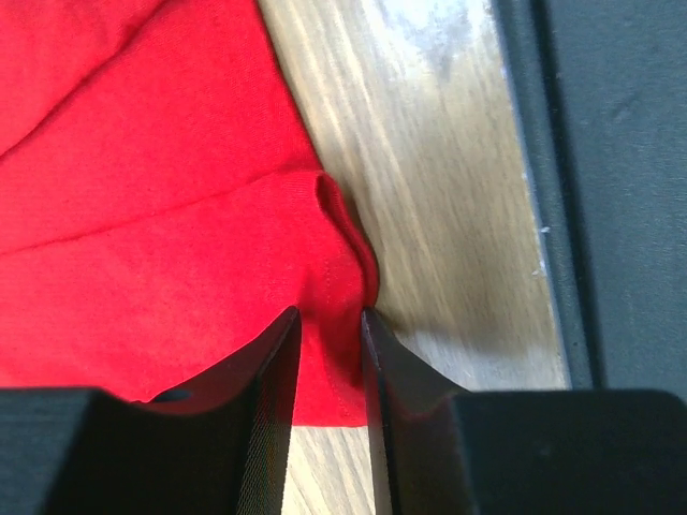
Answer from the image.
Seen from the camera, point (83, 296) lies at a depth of 9 in.
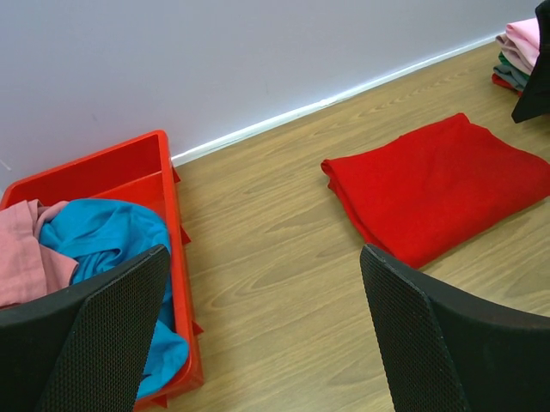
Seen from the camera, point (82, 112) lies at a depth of 22 in.
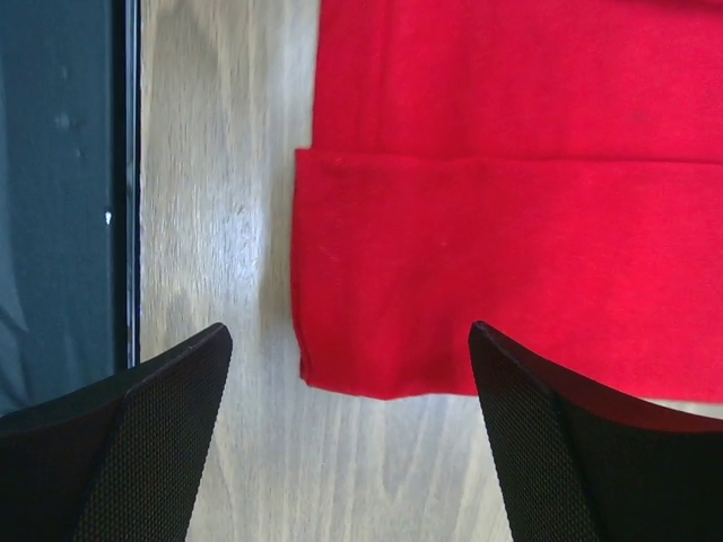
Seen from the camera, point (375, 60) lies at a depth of 6 in.
